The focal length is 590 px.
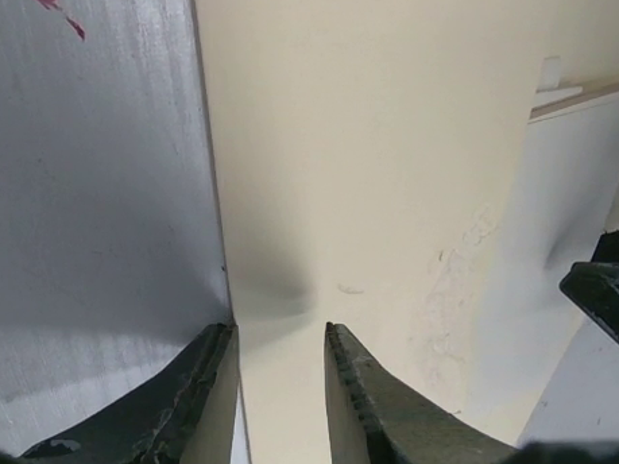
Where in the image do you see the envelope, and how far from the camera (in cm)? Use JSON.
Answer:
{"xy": [367, 136], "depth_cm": 14.4}

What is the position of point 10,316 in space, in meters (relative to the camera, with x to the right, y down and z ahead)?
(-0.063, 0.018, 0.119)

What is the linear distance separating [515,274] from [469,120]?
0.073 meters

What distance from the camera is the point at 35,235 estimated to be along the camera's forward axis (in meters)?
0.114

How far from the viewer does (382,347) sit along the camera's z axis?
0.623ft

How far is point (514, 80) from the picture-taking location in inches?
6.31

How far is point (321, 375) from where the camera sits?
0.181 m

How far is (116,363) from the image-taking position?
13.9 cm

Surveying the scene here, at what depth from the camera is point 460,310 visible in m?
0.203

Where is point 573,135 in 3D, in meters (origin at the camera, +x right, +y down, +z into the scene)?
(0.082, -0.030, 0.186)

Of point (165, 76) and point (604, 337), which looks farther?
point (604, 337)

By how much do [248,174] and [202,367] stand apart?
0.152ft

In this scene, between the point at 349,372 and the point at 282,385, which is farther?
the point at 282,385

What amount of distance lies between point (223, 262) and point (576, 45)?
114mm

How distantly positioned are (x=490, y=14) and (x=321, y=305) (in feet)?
0.281

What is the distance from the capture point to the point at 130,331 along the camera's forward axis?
13.6 cm

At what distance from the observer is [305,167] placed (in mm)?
139

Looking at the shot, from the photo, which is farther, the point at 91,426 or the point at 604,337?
the point at 604,337
